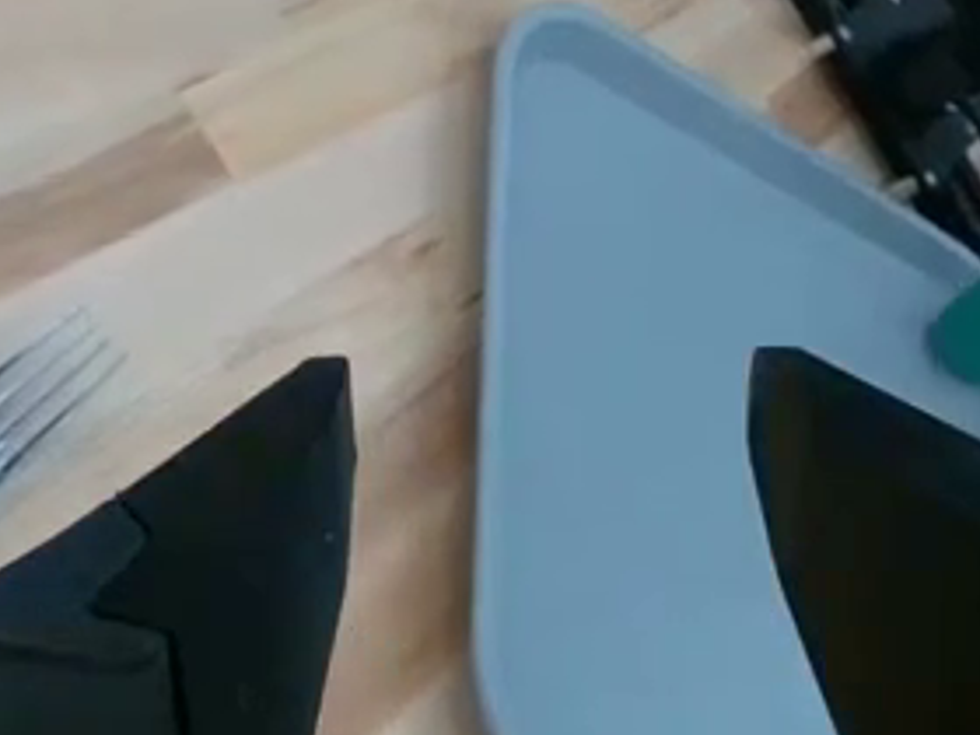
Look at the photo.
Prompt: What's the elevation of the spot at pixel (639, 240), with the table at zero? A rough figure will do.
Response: roughly 0 mm

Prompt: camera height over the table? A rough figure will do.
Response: roughly 320 mm

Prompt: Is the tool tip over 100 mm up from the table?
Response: yes

